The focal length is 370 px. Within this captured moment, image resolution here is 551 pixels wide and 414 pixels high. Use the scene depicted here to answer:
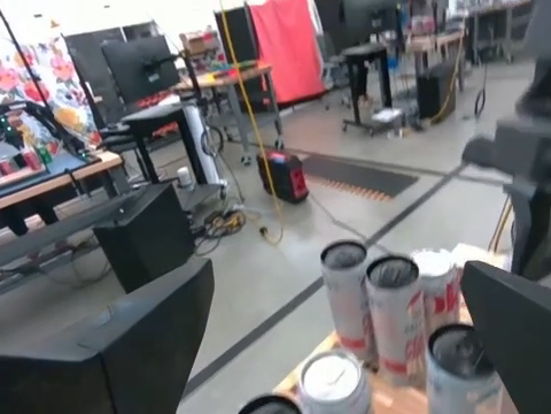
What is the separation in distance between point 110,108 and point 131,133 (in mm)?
693

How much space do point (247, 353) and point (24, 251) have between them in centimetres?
161.3

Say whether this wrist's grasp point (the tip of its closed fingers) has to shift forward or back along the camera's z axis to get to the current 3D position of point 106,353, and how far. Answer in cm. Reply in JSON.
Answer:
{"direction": "back", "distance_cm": 4.8}

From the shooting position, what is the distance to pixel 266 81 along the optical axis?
449.2 cm

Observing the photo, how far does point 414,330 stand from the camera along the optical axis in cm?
37.2

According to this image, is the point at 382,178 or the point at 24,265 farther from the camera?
the point at 382,178

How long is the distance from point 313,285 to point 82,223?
1.547m

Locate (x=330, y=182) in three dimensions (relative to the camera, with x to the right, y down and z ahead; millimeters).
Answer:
(518, -231, 3476)

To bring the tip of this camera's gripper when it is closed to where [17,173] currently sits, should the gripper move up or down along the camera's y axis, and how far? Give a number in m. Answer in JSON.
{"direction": "up", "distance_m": 0.240}

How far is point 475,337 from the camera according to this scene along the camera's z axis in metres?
0.276

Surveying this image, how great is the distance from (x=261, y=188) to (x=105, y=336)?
3636mm

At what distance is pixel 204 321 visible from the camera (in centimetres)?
10.1

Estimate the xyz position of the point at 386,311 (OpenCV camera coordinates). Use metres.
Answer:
(0.112, 0.105, 0.365)

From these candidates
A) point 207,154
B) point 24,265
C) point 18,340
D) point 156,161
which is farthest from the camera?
point 156,161

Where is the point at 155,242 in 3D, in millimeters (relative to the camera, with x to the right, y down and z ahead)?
(-764, 226, 2453)

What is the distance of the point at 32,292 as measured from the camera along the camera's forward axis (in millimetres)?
2871

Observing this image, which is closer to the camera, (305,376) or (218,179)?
(305,376)

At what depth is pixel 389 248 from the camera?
2.345 metres

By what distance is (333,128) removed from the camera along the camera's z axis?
4.917 metres

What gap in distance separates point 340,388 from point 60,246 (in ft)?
9.588

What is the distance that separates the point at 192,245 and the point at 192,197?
2.234 feet

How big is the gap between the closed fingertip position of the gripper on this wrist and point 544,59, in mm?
201

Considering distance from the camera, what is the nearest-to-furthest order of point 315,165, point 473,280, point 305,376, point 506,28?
1. point 473,280
2. point 305,376
3. point 315,165
4. point 506,28

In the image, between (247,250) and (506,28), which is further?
(506,28)

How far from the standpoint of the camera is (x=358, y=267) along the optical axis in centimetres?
39.7

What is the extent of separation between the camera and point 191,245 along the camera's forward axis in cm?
289.0

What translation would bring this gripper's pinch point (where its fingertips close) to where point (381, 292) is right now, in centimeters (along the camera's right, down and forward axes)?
(8.6, 6.4, 24.9)
